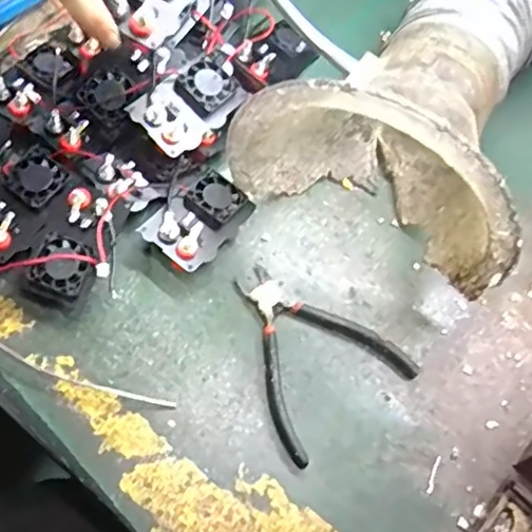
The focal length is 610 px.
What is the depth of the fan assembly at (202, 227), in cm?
49.2
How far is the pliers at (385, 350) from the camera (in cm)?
46.3
